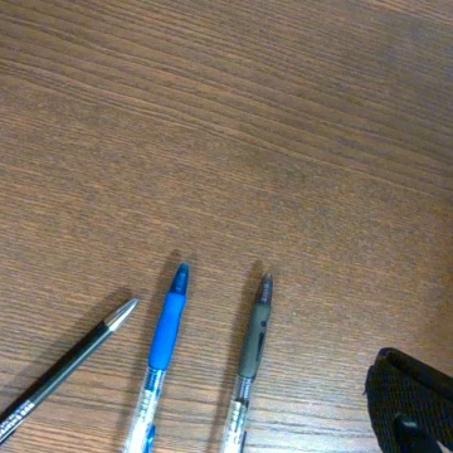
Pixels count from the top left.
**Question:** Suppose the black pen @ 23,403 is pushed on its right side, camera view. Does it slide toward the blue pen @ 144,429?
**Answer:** No

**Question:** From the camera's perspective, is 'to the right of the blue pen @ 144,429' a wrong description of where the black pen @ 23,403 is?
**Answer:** Yes

